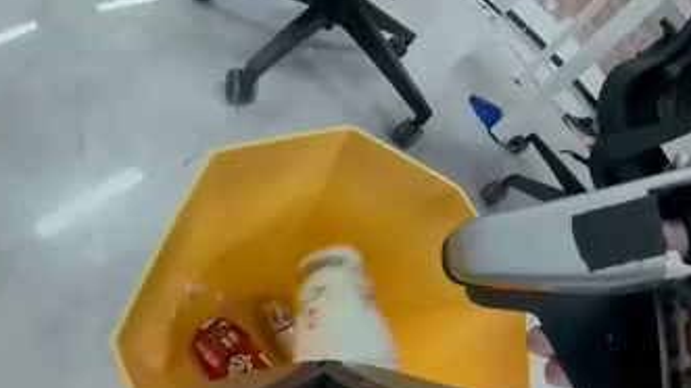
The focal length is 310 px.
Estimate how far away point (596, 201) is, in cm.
7.9
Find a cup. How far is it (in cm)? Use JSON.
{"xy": [339, 305], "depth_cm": 20.3}
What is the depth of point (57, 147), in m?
0.38
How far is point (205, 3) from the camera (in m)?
0.67
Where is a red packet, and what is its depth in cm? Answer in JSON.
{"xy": [232, 347], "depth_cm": 34.0}
